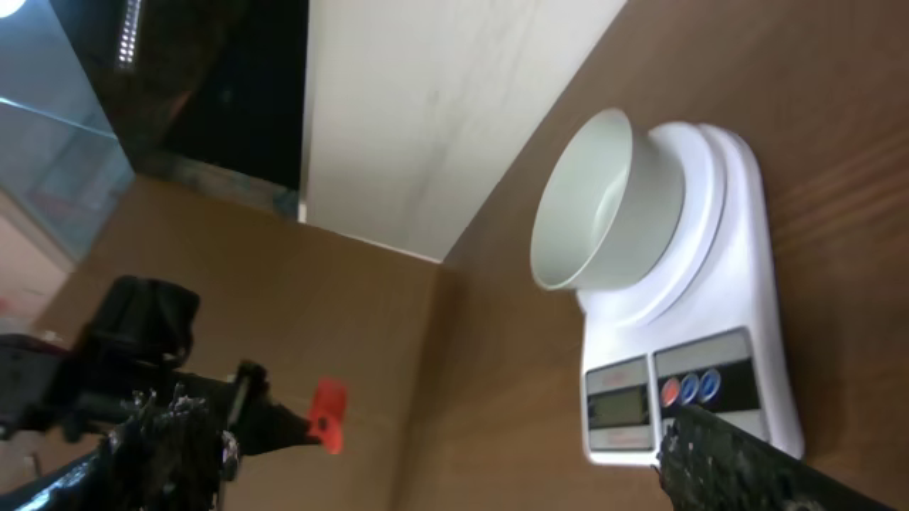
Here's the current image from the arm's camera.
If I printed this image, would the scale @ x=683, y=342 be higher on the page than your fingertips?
Yes.

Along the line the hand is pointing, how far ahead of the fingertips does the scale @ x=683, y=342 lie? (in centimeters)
Estimated 14.3 centimeters.

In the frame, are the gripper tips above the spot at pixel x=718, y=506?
Yes.

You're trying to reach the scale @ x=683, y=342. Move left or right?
Right, I think.

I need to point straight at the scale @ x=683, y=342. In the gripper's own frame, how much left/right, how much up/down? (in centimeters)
Move 13.0 centimeters to the right and 8.0 centimeters down.

